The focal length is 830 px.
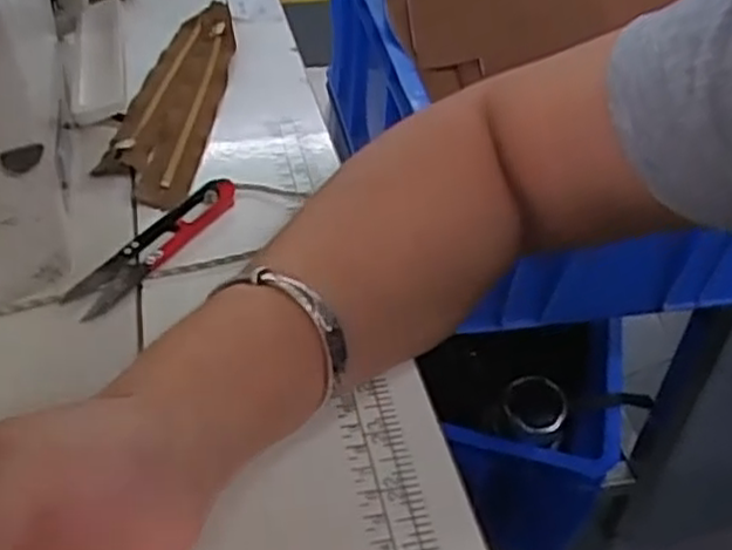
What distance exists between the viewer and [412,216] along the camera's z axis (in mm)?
325

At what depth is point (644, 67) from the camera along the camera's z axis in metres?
0.305

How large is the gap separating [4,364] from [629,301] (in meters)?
0.548

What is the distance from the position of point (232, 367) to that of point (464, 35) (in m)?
0.500

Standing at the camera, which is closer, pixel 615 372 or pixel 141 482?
pixel 141 482

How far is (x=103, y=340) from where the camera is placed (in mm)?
352

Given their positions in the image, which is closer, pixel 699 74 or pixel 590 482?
pixel 699 74

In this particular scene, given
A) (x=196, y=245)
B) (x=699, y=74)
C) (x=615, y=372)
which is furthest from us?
(x=615, y=372)

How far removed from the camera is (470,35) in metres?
0.681

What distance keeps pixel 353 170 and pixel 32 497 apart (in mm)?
195

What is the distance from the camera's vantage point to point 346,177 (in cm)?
33.9

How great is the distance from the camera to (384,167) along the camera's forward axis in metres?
0.336

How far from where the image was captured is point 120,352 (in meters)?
0.351

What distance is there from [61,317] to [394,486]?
161 millimetres

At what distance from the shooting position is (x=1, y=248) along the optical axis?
340 millimetres

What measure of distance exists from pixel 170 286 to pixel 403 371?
0.115m

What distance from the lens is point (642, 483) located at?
3.391 feet

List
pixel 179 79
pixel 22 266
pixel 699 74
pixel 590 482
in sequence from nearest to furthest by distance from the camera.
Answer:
pixel 699 74 < pixel 22 266 < pixel 179 79 < pixel 590 482

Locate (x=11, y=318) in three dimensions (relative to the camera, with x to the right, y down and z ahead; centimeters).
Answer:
(-15.2, 1.8, 35.2)

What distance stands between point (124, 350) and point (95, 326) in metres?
0.017

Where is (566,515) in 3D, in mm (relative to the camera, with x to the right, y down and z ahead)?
(206, 247, 866)

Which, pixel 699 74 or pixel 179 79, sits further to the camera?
pixel 179 79

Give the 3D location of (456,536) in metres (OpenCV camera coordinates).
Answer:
(0.031, 0.091, 0.291)
